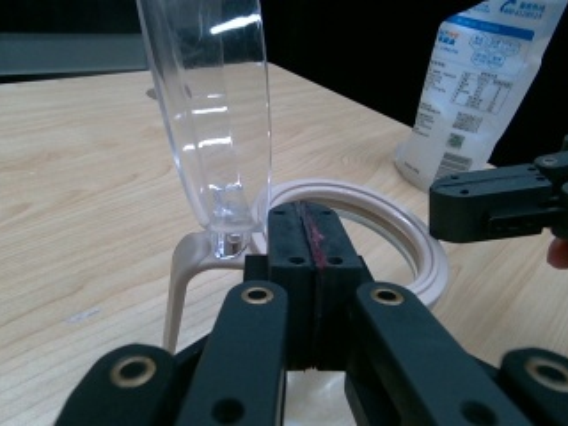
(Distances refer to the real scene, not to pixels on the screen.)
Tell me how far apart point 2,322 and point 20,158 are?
0.554 feet

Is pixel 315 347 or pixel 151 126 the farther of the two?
pixel 151 126

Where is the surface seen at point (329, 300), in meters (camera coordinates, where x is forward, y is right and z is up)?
(0.080, 0.009, -0.018)

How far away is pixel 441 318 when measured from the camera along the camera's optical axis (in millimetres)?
256

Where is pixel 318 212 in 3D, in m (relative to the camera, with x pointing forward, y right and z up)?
(0.111, 0.010, 0.000)

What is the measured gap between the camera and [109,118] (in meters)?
0.39

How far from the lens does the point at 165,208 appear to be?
29.1cm

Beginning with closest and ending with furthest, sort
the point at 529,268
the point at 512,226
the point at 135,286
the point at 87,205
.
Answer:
the point at 512,226
the point at 135,286
the point at 87,205
the point at 529,268

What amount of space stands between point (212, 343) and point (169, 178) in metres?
0.28

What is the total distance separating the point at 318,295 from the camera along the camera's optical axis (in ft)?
0.27

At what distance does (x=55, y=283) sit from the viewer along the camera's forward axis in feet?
0.71

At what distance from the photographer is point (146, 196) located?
0.977 feet

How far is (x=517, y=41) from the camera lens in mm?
309

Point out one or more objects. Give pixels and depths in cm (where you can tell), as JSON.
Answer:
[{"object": "lid hinge", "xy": [228, 240], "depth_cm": 11.2}, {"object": "rim ring", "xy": [419, 233]}]

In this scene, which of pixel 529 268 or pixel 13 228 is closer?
pixel 13 228

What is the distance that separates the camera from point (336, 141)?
0.45 meters

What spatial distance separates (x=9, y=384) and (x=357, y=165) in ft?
1.12

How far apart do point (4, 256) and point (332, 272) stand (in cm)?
23.1
